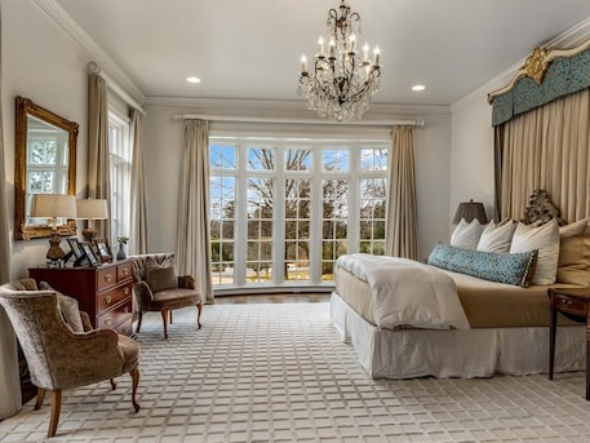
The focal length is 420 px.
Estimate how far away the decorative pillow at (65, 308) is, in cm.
268.4
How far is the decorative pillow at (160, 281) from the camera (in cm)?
461.3
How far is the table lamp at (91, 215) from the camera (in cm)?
373.2
